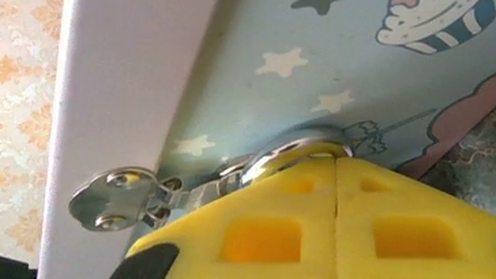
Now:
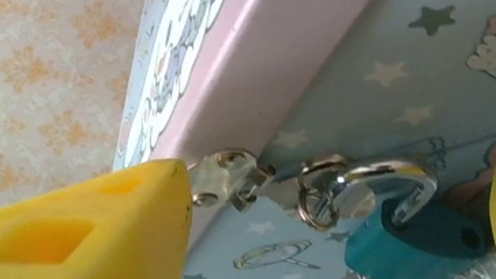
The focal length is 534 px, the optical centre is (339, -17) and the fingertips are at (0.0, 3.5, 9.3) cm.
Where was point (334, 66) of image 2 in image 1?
[215, 67]
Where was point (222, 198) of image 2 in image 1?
[131, 217]
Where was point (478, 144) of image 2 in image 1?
[417, 122]
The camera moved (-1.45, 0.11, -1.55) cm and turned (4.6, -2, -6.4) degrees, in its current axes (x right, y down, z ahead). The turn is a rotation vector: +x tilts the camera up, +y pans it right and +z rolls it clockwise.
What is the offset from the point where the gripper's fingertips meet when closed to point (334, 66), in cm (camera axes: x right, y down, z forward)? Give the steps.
Same point in image 1: (215, 67)
Lens distortion: small
Corrected for the turn = (215, 67) rotated by (-4.6, 2, 6.4) degrees = (222, 97)
Shift in x = 222 - 334 = -112 px
Pixels from centre = 222 - 339 = -117 px
Depth = (focal length × move right - pixels from centre × move ahead) / shift = (534 × (-1.45) - (-117) × (-1.55)) / (-112) = (-774.3 - 181.35) / (-112) = -955.65 / (-112) = 8.5 cm
Right of the camera = (x - centre x) × depth / focal length = (334 - 339) × 8.5 / 534 = -0.1 cm
Down from the camera = (y - centre y) × depth / focal length = (66 - (-17)) × 8.5 / 534 = 1.3 cm
Offset = (right, down, depth) - fingertips = (-0.1, 1.3, 8.5) - (0.0, 3.5, 9.3) = (-0.1, -2.2, -0.8) cm
Between the fingers? no
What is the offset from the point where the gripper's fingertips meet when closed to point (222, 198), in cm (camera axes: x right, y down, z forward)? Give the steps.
Same point in image 1: (131, 217)
Lens distortion: small
Corrected for the turn = (131, 217) rotated by (-4.6, 2, 6.4) degrees = (117, 242)
Shift in x = 117 - 222 = -105 px
Pixels from centre = 117 - 339 = -222 px
Depth = (focal length × move right - pixels from centre × move ahead) / shift = (534 × (-1.45) - (-222) × (-1.55)) / (-105) = (-774.3 - 344.1) / (-105) = -1118.4 / (-105) = 10.7 cm
Right of the camera = (x - centre x) × depth / focal length = (222 - 339) × 10.7 / 534 = -2.3 cm
Down from the camera = (y - centre y) × depth / focal length = (198 - (-17)) × 10.7 / 534 = 4.3 cm
Offset = (right, down, depth) - fingertips = (-2.3, 4.3, 10.7) - (0.0, 3.5, 9.3) = (-2.3, 0.8, 1.4) cm
Between the fingers? maybe
